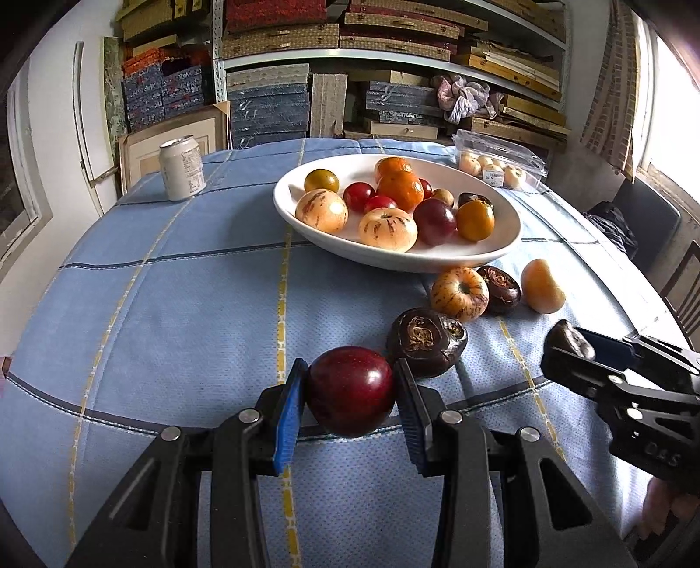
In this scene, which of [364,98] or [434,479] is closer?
[434,479]

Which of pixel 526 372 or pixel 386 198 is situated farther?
pixel 386 198

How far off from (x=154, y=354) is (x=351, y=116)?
1.44 meters

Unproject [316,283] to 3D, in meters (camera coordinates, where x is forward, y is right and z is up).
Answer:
(0.201, -0.027, 0.011)

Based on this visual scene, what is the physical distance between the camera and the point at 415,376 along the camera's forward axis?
0.459 feet

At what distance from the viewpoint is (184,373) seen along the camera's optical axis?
0.14 meters

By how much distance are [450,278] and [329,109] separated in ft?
4.17

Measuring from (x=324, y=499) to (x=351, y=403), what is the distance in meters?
0.06

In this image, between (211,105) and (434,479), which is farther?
(211,105)

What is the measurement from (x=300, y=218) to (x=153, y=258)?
0.540ft

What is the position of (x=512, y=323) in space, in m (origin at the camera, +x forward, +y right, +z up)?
(0.180, 0.124, -0.020)

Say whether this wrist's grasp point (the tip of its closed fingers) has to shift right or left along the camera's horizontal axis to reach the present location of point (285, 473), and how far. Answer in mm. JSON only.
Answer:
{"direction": "left", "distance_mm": 32}

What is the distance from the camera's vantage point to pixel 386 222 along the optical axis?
0.19 metres

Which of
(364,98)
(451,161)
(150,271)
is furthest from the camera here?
(364,98)

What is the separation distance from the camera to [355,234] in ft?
0.77

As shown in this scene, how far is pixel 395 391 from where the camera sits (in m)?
0.11

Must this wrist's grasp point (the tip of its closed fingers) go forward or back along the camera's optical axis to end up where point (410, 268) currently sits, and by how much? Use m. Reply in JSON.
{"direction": "forward", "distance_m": 0.051}

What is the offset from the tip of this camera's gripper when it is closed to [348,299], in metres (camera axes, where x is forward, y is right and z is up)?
(0.060, -0.002, 0.034)

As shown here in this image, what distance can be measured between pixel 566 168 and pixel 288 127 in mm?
1619

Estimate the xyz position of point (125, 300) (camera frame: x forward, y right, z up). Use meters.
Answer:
(0.178, -0.202, -0.003)

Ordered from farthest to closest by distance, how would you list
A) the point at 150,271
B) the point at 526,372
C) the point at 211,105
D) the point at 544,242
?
1. the point at 211,105
2. the point at 544,242
3. the point at 150,271
4. the point at 526,372

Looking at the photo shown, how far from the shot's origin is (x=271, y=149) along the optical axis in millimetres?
471

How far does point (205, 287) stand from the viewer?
19.4cm

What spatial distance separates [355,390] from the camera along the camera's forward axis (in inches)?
3.78

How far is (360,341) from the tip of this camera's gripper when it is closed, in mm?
36

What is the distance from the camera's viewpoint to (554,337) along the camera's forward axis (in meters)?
0.12

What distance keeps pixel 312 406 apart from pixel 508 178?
48.9 cm
